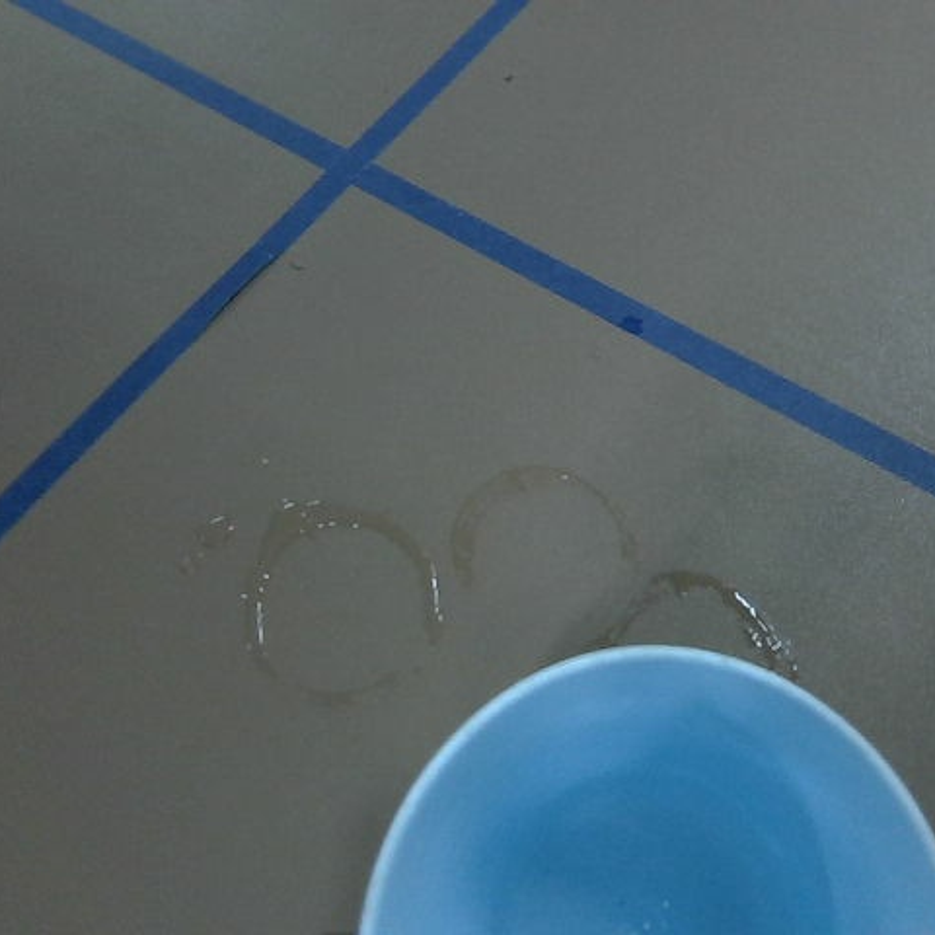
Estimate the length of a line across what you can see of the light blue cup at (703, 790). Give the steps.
Real size ~ 6.6 cm
Endpoints: (411, 790), (906, 790)
Size in pixels = 906 - 411 = 495 px
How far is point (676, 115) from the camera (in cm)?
28.2
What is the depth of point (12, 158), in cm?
28.9
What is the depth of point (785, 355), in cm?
24.3
